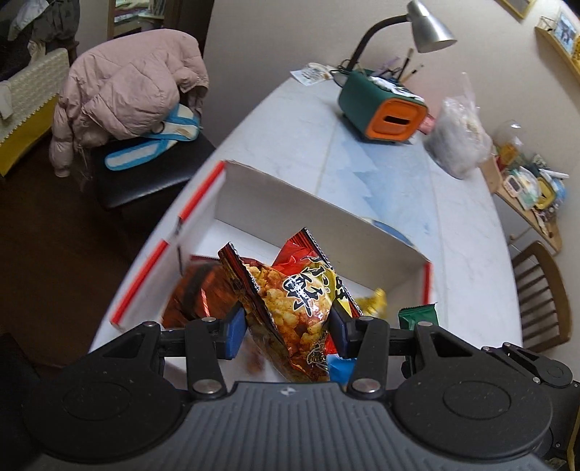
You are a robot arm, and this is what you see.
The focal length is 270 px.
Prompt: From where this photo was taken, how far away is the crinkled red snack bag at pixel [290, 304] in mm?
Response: 131

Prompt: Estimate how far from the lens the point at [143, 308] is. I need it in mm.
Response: 217

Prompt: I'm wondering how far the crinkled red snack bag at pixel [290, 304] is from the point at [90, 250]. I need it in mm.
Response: 1163

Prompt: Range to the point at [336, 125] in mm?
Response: 613

